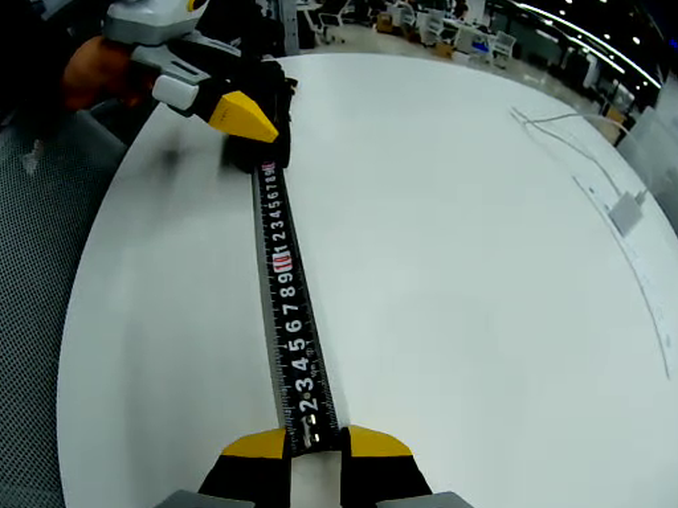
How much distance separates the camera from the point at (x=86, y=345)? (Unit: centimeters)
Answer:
12.6 cm
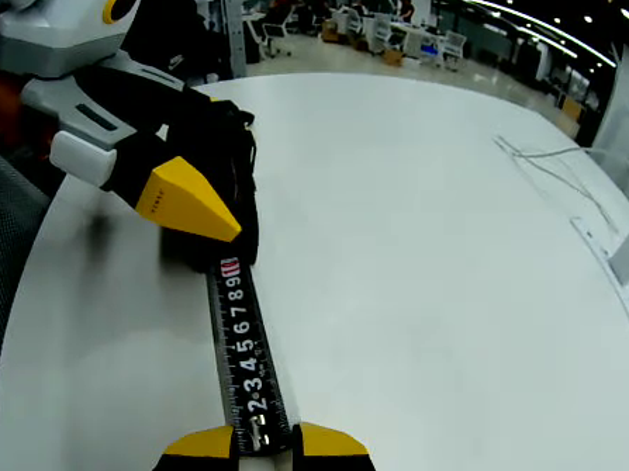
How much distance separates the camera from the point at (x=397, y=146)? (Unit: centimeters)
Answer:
29.4 cm
